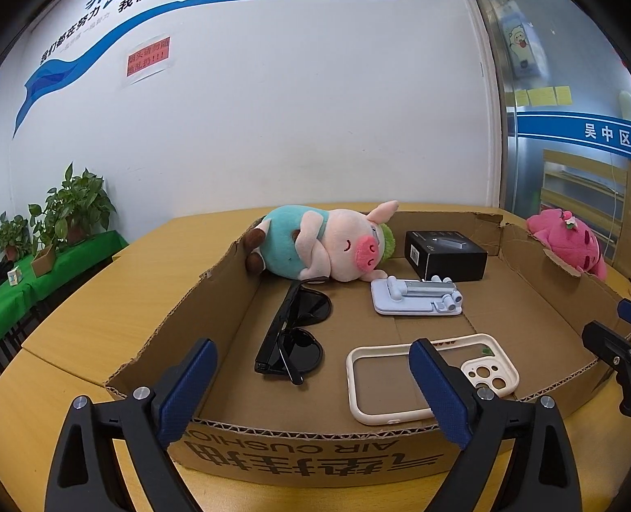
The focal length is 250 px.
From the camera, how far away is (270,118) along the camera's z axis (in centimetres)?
78.4

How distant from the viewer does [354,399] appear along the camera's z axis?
16.4 cm

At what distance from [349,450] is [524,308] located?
12.49 inches

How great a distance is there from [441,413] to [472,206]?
3.480 feet

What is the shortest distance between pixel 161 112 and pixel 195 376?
106.7cm

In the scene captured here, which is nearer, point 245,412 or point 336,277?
point 245,412

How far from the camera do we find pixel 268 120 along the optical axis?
0.787 meters

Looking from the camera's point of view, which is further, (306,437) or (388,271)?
(388,271)

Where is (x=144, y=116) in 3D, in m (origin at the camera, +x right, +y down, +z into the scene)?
(-0.696, -0.585, 0.730)

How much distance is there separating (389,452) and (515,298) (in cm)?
31.4

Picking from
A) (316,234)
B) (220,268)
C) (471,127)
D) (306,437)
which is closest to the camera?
(306,437)

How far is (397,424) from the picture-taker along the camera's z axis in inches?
5.67

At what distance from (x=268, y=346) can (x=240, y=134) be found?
2.718ft

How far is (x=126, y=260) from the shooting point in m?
0.500

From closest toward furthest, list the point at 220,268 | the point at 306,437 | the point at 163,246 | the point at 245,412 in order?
the point at 306,437
the point at 245,412
the point at 220,268
the point at 163,246

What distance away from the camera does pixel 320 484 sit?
0.096m

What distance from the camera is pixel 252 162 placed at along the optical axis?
0.845 m

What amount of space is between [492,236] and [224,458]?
0.508 m

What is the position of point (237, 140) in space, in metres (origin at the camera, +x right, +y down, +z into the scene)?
(-0.281, -0.423, 0.808)

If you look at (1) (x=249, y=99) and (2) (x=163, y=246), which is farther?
(1) (x=249, y=99)

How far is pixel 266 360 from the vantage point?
7.32 inches

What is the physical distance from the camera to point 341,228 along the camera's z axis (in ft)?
0.999

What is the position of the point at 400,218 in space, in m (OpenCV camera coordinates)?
(0.141, -0.063, 0.395)
